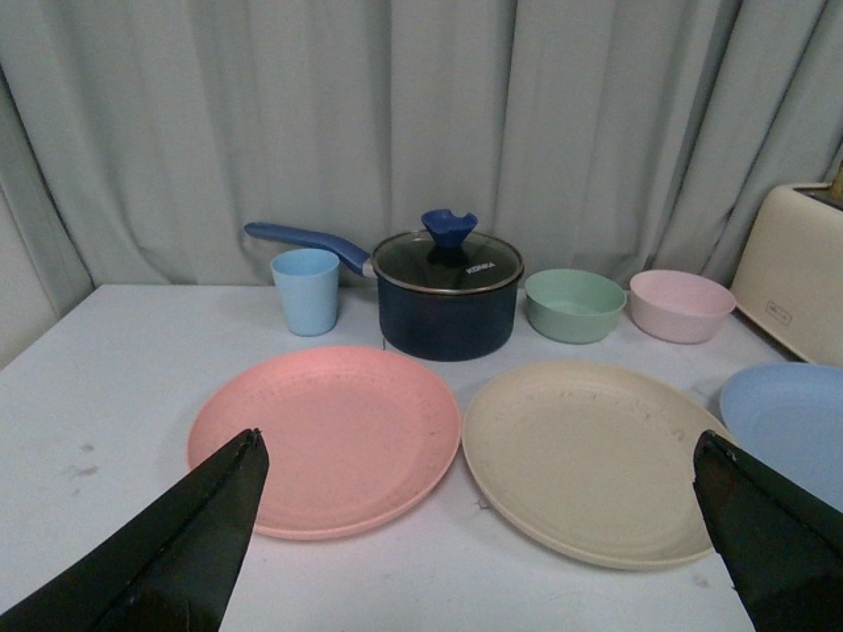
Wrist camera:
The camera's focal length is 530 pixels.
The axial distance from the jaws to the pink plate at pixel (x=327, y=435) is 27.7 centimetres.
The off-center distance of the pink plate at pixel (x=327, y=435) from the gripper centerline is 9.1 centimetres to the left.
